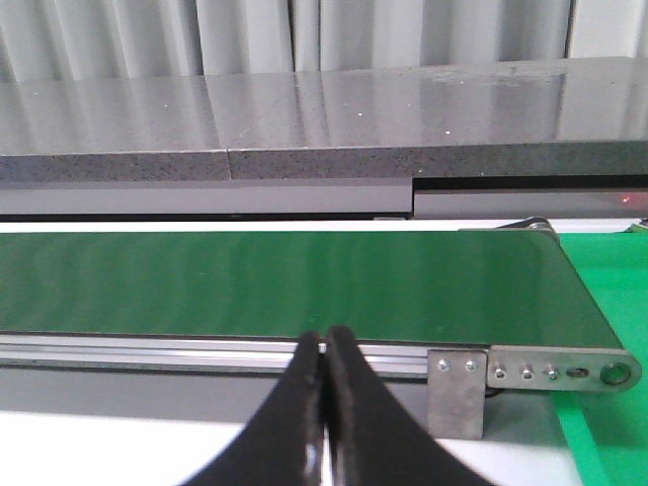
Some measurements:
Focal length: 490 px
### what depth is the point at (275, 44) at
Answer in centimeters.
The range from the camera to the point at (275, 44) is 117.9 centimeters.

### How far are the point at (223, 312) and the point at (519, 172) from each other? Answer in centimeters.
The point at (223, 312) and the point at (519, 172) sit about 38.1 centimeters from each other.

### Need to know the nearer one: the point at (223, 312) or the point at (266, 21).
Measured from the camera, the closer of the point at (223, 312) and the point at (266, 21) is the point at (223, 312).

